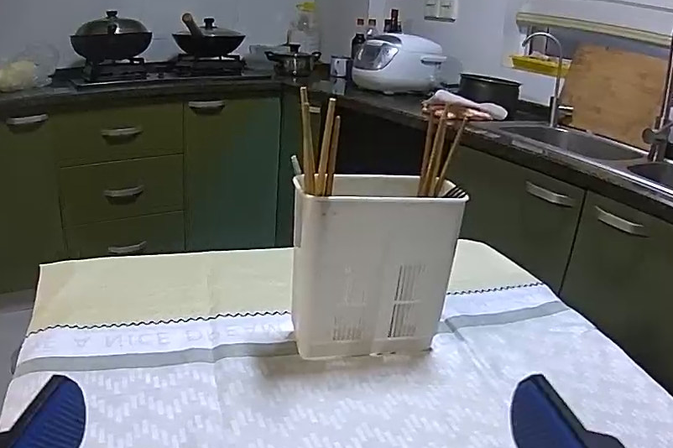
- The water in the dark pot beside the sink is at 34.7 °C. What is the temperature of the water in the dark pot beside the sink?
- The water in that pot is at 34.7 °C.
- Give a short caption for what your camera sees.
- Chopsticks in a holder on a covered table
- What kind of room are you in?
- A kitchen
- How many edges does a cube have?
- A cube has 12 edges.
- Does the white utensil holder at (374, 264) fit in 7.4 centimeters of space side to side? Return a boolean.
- False
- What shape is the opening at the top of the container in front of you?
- It is roughly rectangular with rounded corners.
